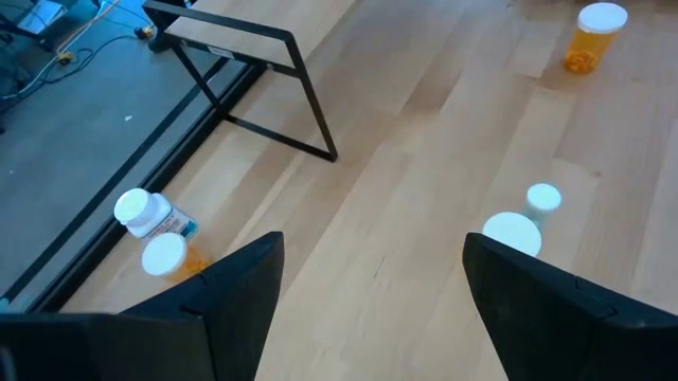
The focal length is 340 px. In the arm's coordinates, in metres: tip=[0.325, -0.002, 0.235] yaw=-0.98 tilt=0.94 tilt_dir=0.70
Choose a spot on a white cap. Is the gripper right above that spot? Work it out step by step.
White cap: pixel (604, 16)
Spot straight below the gripper: (394, 360)
Offset right in the picture ≈ 0.262 m
Offset up in the picture ≈ 0.326 m
Picture right, in the arm's axes = (cos(yaw), sin(yaw)) = (cos(-0.98), sin(-0.98)) = (0.557, -0.830)
Picture up, in the arm's axes = (-sin(yaw), cos(yaw)) = (0.830, 0.557)
Move = offset right * picture right + offset up * picture up = 0.262 * (0.557, -0.830) + 0.326 * (0.830, 0.557) = (0.417, -0.036) m
New position = tip + move = (0.325, -0.002) + (0.417, -0.036) = (0.742, -0.038) m
Distance to move = sqrt(0.417^2 + (-0.036)^2) = 0.419 m
Lined up (within 0.02 m)? 0.419 >= 0.02, so no
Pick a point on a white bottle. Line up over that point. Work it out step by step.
White bottle: pixel (144, 212)
Spot straight below the gripper: (394, 360)
Offset right in the picture ≈ -0.246 m
Offset up in the picture ≈ 0.136 m
Picture right, in the arm's axes = (cos(yaw), sin(yaw)) = (cos(-0.98), sin(-0.98)) = (0.557, -0.830)
Picture up, in the arm's axes = (-sin(yaw), cos(yaw)) = (0.830, 0.557)
Move = offset right * picture right + offset up * picture up = -0.246 * (0.557, -0.830) + 0.136 * (0.830, 0.557) = (-0.024, 0.280) m
New position = tip + move = (0.325, -0.002) + (-0.024, 0.280) = (0.301, 0.278) m
Distance to move = sqrt((-0.024)^2 + 0.280^2) = 0.281 m
Lined up already (within 0.02 m)? 0.281 >= 0.02, so no
